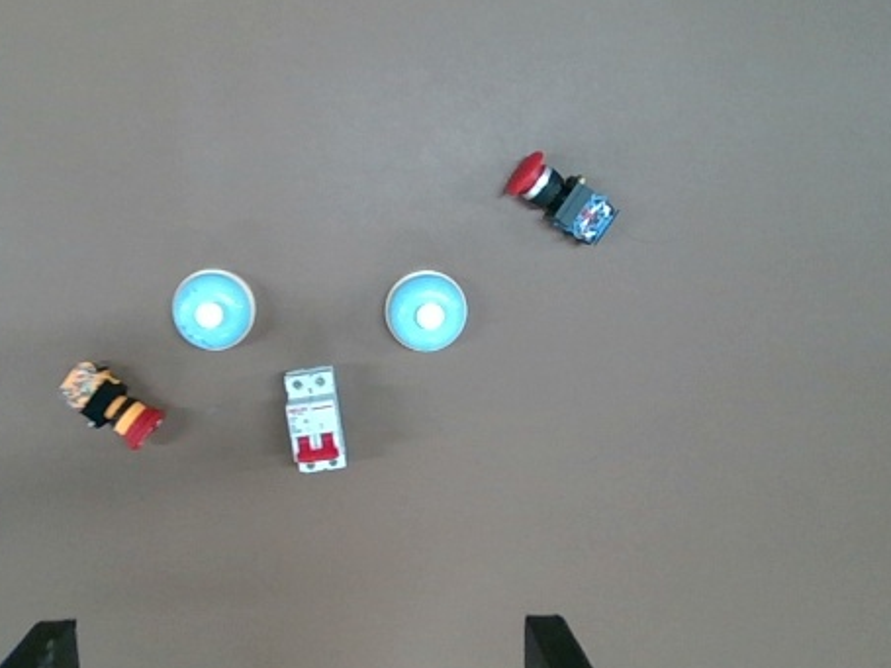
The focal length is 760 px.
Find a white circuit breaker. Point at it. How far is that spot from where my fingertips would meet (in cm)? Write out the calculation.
Where the fingertips would meet: at (301, 631), depth ≈ 16.4 cm
White circuit breaker: at (318, 445), depth ≈ 55.8 cm
Forward = object depth - fingertip depth = 55.8 - 16.4 = 39.4 cm
Right of the fingertips ≈ -1.3 cm
Down from the fingertips ≈ 0.6 cm
Total distance = sqrt(forward^2 + right^2 + down^2) = sqrt(39.4^2 + (-1.3)^2 + 0.6^2) = 39.4 cm
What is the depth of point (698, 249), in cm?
59.7
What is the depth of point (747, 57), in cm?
57.0
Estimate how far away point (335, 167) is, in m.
0.59
